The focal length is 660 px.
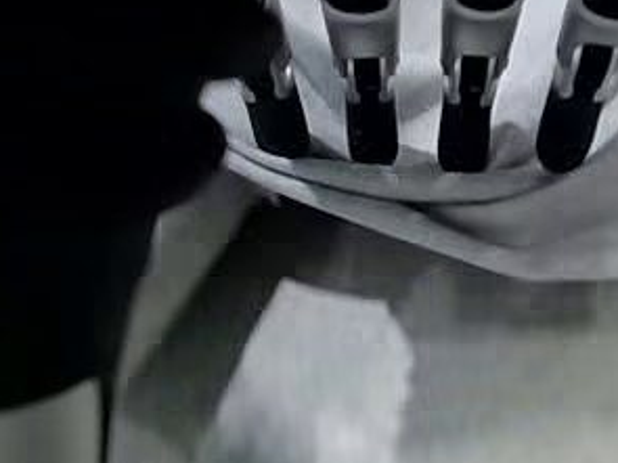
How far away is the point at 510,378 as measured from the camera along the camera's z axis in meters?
0.16

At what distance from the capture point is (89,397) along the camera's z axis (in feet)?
0.22

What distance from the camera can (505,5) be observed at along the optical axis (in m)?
0.12

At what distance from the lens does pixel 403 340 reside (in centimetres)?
16.8

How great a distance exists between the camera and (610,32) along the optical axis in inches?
4.73

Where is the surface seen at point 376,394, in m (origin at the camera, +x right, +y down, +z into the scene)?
(0.017, 0.042, 0.165)

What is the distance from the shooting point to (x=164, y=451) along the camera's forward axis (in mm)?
173

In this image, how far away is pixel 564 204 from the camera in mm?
158

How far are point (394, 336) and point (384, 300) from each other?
10mm

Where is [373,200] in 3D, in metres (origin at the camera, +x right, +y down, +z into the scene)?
(0.016, -0.008, 0.163)

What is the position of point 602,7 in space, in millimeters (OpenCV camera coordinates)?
(52, -40, 114)

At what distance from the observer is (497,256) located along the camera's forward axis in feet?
0.52

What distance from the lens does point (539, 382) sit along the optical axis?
0.509 feet
